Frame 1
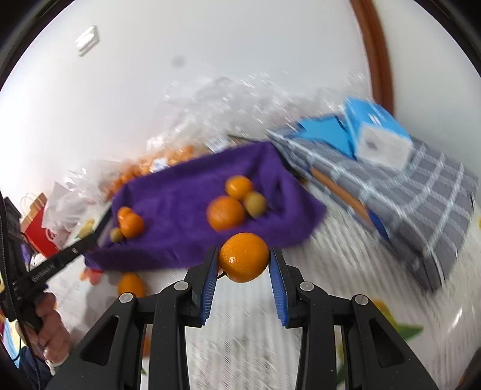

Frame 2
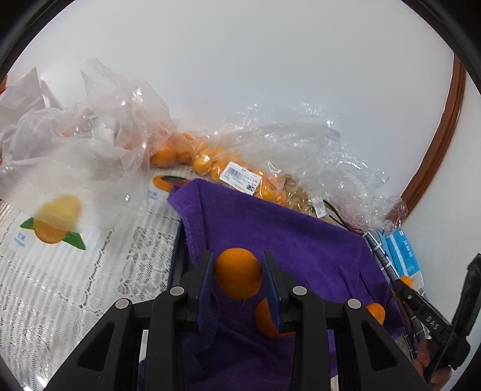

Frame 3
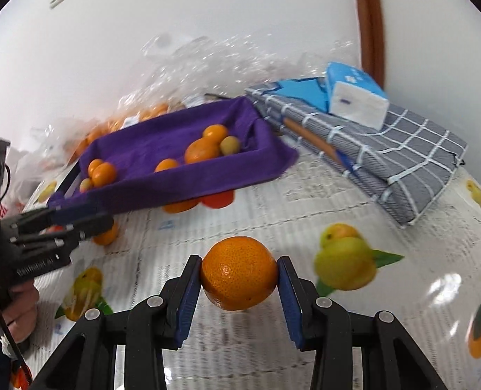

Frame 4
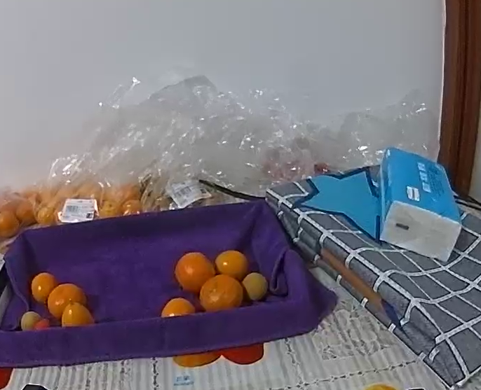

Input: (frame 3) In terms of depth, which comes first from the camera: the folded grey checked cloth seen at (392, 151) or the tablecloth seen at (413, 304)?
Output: the tablecloth
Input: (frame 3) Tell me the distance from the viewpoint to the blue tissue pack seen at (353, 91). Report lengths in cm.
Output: 24.3 cm
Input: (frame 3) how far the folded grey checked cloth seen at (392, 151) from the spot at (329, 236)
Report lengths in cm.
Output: 14.5 cm
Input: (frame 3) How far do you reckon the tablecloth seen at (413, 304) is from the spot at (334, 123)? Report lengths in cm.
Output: 19.9 cm
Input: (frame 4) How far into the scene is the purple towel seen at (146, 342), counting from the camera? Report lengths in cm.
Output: 35.6 cm
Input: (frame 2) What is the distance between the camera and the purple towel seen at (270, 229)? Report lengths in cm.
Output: 24.0 cm
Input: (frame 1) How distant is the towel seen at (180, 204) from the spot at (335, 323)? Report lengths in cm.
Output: 27.1 cm
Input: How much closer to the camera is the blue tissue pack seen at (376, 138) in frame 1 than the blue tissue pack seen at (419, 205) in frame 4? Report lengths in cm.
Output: 25.4 cm
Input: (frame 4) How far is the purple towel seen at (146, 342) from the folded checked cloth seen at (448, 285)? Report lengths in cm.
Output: 30.5 cm
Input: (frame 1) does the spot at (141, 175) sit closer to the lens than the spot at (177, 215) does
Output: no
